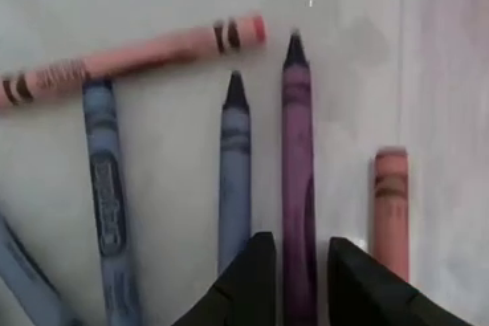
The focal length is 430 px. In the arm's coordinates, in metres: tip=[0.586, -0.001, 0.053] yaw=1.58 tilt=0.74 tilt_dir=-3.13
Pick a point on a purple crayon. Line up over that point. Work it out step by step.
Purple crayon: at (296, 142)
Where the gripper would land: (300, 255)
Error right in the image ≈ -0.001 m
Error up in the image ≈ 0.027 m
Image right, in the arm's axes = (cos(yaw), sin(yaw)) = (cos(1.58), sin(1.58)) = (-0.009, 1.000)
Image up, in the arm's axes = (-sin(yaw), cos(yaw)) = (-1.000, -0.009)
Move = error right × image right + error up × image up = -0.001 × (-0.009, 1.000) + 0.027 × (-1.000, -0.009) = (-0.027, -0.001) m
Goal = tip + move = (0.586, -0.001) + (-0.027, -0.001) = (0.559, -0.002) m
Length of the move = √((-0.027)² + (-0.001)²) = 0.027 m
Already lined up (within 0.02 m)? 0.027 ≥ 0.02, so no
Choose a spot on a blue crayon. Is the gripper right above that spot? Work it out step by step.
Blue crayon: at (235, 170)
Where the gripper would land: (300, 255)
Error right in the image ≈ -0.017 m
Error up in the image ≈ 0.020 m
Image right, in the arm's axes = (cos(yaw), sin(yaw)) = (cos(1.58), sin(1.58)) = (-0.009, 1.000)
Image up, in the arm's axes = (-sin(yaw), cos(yaw)) = (-1.000, -0.009)
Move = error right × image right + error up × image up = -0.017 × (-0.009, 1.000) + 0.020 × (-1.000, -0.009) = (-0.020, -0.017) m
Goal = tip + move = (0.586, -0.001) + (-0.020, -0.017) = (0.566, -0.018) m
Length of the move = √((-0.020)² + (-0.017)²) = 0.026 m
Lined up (within 0.02 m)? 0.026 ≥ 0.02, so no
